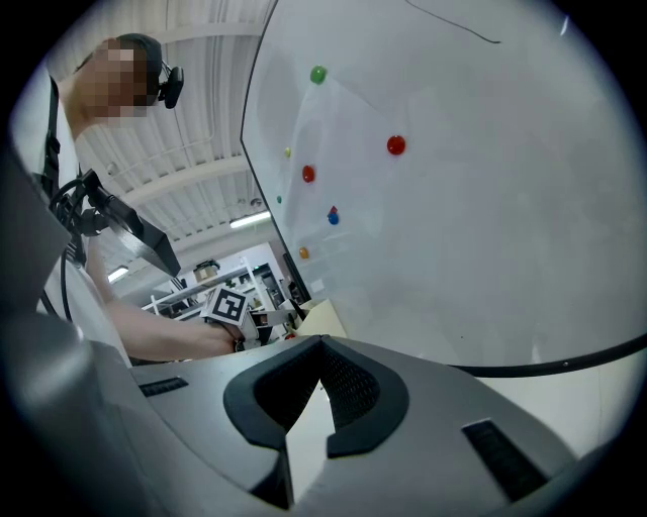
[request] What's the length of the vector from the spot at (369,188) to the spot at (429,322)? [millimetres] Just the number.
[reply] 204
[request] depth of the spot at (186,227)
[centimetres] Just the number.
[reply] 232.7
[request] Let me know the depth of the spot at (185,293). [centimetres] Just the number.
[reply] 223.3
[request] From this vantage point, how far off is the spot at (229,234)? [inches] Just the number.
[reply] 123.6
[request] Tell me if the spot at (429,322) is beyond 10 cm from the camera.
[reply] Yes.
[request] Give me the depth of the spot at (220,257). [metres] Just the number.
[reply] 3.207
